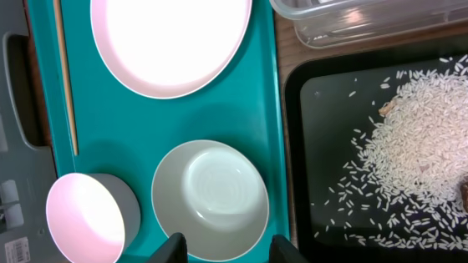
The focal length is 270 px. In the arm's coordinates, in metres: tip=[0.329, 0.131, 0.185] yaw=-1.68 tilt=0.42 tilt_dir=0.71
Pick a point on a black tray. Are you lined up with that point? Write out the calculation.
Black tray: at (321, 125)
Spot straight below the gripper: (284, 159)
Offset right in the picture ≈ 0.032 m
Offset up in the picture ≈ 0.033 m
Picture right, in the arm's axes = (cos(yaw), sin(yaw)) = (cos(-1.68), sin(-1.68)) = (-0.109, -0.994)
Picture up, in the arm's axes = (-sin(yaw), cos(yaw)) = (0.994, -0.109)
Move = offset right × picture right + offset up × picture up = 0.032 × (-0.109, -0.994) + 0.033 × (0.994, -0.109) = (0.029, -0.035) m
Target = tip + move = (0.329, 0.131) + (0.029, -0.035) = (0.358, 0.096) m
Length of the move = √(0.029² + (-0.035)²) = 0.045 m
Lined up (within 0.02 m)? 0.045 ≥ 0.02, so no
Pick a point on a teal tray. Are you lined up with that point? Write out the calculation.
Teal tray: at (133, 125)
Spot straight below the gripper: (284, 159)
Offset right in the picture ≈ -0.185 m
Offset up in the picture ≈ 0.028 m
Picture right, in the arm's axes = (cos(yaw), sin(yaw)) = (cos(-1.68), sin(-1.68)) = (-0.109, -0.994)
Picture up, in the arm's axes = (-sin(yaw), cos(yaw)) = (0.994, -0.109)
Move = offset right × picture right + offset up × picture up = -0.185 × (-0.109, -0.994) + 0.028 × (0.994, -0.109) = (0.048, 0.181) m
Target = tip + move = (0.329, 0.131) + (0.048, 0.181) = (0.377, 0.312) m
Length of the move = √(0.048² + 0.181²) = 0.187 m
Lined up (within 0.02 m)? 0.187 ≥ 0.02, so no
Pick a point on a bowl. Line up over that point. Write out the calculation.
Bowl: at (209, 193)
Spot straight below the gripper: (284, 159)
Offset right in the picture ≈ -0.083 m
Offset up in the picture ≈ -0.045 m
Picture right, in the arm's axes = (cos(yaw), sin(yaw)) = (cos(-1.68), sin(-1.68)) = (-0.109, -0.994)
Picture up, in the arm's axes = (-sin(yaw), cos(yaw)) = (0.994, -0.109)
Move = offset right × picture right + offset up × picture up = -0.083 × (-0.109, -0.994) + (-0.045) × (0.994, -0.109) = (-0.036, 0.087) m
Target = tip + move = (0.329, 0.131) + (-0.036, 0.087) = (0.293, 0.218) m
Length of the move = √((-0.036)² + 0.087²) = 0.094 m
Already lined up (within 0.02 m)? 0.094 ≥ 0.02, so no
